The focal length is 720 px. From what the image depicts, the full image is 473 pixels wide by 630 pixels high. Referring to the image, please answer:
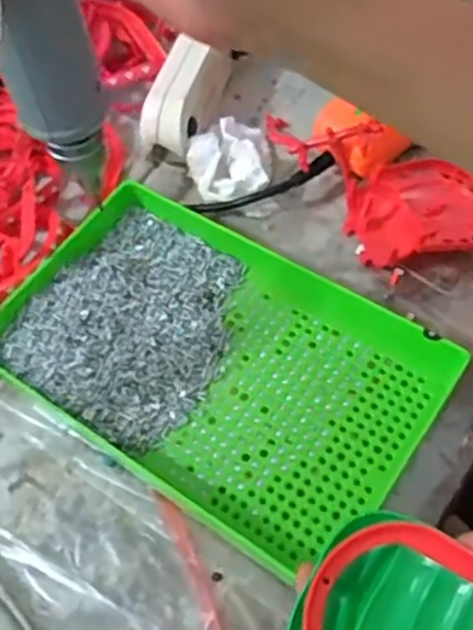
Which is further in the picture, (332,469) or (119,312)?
(119,312)

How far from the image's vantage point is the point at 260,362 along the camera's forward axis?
41.4 cm

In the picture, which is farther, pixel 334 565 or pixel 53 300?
pixel 53 300

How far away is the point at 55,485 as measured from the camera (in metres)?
0.406

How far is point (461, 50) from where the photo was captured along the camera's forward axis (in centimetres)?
28.3

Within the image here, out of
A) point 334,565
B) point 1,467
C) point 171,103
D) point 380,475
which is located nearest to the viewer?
point 334,565

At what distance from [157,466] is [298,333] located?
0.359ft

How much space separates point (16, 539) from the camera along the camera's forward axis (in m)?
0.392

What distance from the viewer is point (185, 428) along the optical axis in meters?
0.398

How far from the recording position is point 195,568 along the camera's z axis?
14.66 inches

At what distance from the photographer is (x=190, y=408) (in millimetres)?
402

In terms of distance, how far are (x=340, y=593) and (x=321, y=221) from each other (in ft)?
0.816

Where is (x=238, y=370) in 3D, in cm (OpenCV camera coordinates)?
(0.2, 3.1, 41.3)

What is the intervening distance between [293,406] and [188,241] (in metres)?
0.129

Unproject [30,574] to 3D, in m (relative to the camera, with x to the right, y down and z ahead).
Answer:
(-0.106, 0.133, 0.381)

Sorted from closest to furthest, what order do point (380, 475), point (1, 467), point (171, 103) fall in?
1. point (380, 475)
2. point (1, 467)
3. point (171, 103)

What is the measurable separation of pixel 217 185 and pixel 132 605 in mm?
261

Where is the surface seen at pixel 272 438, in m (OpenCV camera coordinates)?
(0.020, 0.066, 0.389)

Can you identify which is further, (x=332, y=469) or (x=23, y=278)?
(x=23, y=278)

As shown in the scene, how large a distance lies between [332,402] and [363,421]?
20 millimetres

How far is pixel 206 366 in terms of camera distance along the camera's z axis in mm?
413

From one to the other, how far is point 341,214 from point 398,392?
13.7 centimetres

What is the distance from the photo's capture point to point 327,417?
0.392 meters
